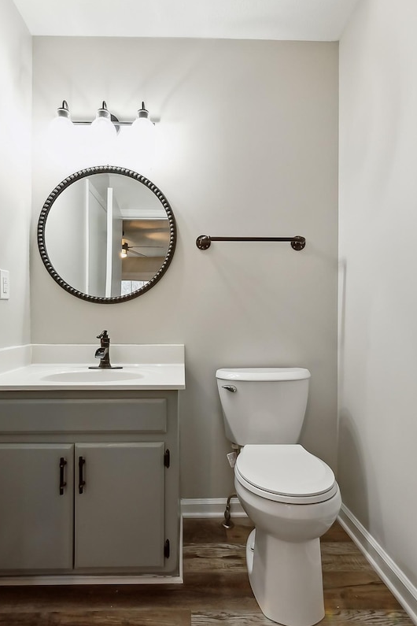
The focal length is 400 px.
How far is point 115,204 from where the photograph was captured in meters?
1.94

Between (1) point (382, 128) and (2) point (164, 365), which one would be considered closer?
(1) point (382, 128)

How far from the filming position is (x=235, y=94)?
6.54 ft

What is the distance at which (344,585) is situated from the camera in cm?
147

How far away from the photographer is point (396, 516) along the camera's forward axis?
4.79 ft

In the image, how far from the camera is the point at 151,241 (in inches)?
76.6

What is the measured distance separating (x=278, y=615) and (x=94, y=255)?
1.62 metres

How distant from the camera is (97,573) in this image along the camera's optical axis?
1.41 metres

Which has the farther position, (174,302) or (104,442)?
(174,302)

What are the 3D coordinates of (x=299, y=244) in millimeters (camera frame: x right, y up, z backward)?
(442, 334, -1993)

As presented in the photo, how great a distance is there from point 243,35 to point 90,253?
4.20ft

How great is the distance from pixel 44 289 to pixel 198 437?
1049 millimetres

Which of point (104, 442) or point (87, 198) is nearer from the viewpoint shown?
point (104, 442)

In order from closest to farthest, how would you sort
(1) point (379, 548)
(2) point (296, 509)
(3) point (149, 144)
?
1. (2) point (296, 509)
2. (1) point (379, 548)
3. (3) point (149, 144)

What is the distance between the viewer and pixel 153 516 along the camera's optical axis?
4.59ft

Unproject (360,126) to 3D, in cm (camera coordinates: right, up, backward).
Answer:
(66, 82, -181)

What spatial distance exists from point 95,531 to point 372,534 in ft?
3.63

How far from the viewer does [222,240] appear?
1.95 m

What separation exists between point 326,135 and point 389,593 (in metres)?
1.97

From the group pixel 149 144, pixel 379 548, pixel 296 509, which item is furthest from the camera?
pixel 149 144

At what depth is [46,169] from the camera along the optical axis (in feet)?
6.35

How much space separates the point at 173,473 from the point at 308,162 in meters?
1.57

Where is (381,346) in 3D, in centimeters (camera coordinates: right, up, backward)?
(68, -13, -160)
